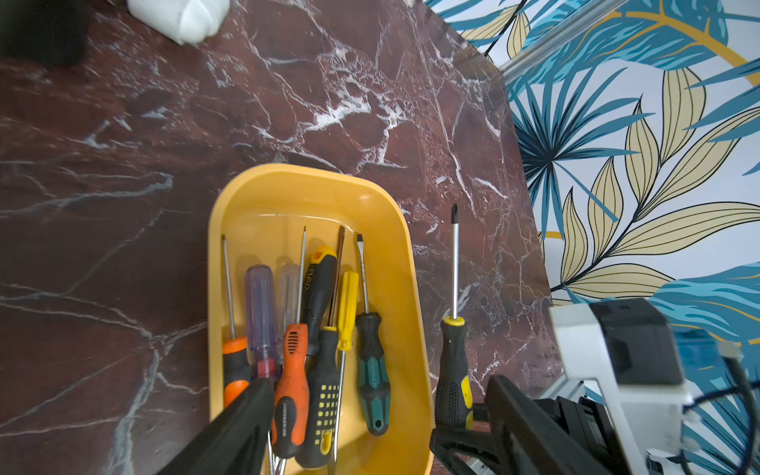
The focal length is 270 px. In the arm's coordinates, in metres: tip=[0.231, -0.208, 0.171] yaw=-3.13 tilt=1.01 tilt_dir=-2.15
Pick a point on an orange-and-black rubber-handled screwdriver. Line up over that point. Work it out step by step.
Orange-and-black rubber-handled screwdriver: pixel (236, 367)
Going straight down, the gripper lands at: (255, 357)
Gap right in the image: about -0.013 m
Gap up in the image: about -0.005 m
Image right, in the arm's axes = (cos(yaw), sin(yaw)) = (cos(-3.13), sin(-3.13)) = (-1.000, -0.012)
Image up, in the arm's axes = (-sin(yaw), cos(yaw)) = (0.012, -1.000)
Move = gap right * image right + gap up * image up = -0.013 * (-1.000, -0.012) + (-0.005) * (0.012, -1.000) = (0.013, 0.005) m
New position = tip + move = (0.231, -0.208) + (0.013, 0.005) = (0.244, -0.203) m
Length of the move = sqrt(0.013^2 + 0.005^2) = 0.014 m
Lined up before the move (within 0.02 m)? 0.014 < 0.02, so yes
